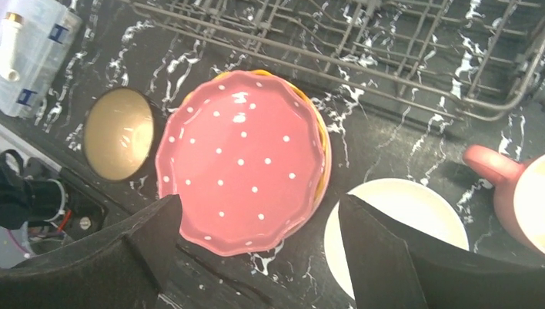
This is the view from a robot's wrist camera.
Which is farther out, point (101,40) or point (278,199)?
Point (101,40).

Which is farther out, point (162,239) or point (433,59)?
Point (433,59).

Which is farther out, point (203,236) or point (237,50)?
Point (237,50).

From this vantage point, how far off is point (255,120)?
36.8 cm.

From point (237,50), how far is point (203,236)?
24.1 cm.

